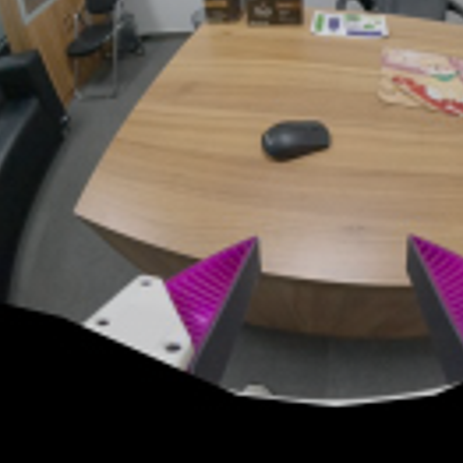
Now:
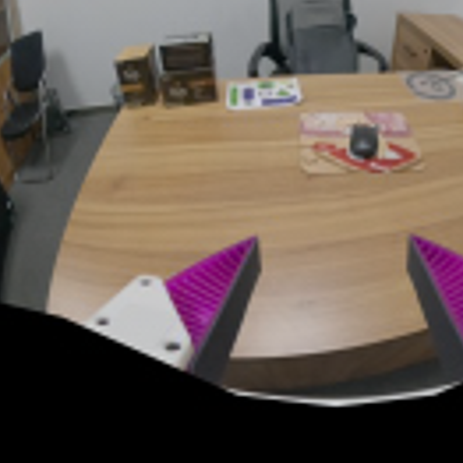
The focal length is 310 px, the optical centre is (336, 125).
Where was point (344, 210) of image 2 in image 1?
[413, 143]
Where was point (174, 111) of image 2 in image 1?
[257, 30]
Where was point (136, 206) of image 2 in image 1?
[202, 110]
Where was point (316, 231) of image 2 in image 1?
[382, 158]
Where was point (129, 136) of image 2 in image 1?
[206, 47]
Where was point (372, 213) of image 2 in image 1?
[441, 152]
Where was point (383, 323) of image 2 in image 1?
hidden
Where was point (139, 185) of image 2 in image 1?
[209, 91]
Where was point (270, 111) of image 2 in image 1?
[354, 40]
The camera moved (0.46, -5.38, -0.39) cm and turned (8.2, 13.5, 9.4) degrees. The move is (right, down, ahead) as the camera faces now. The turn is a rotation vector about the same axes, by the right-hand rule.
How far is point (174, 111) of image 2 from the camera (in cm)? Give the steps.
Match in image 1: (257, 30)
Lens distortion: too large to triangulate
Estimated depth ≈ 71.0 cm
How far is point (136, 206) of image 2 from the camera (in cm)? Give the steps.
Match in image 1: (202, 110)
Lens distortion: too large to triangulate
Estimated depth ≈ 46.1 cm
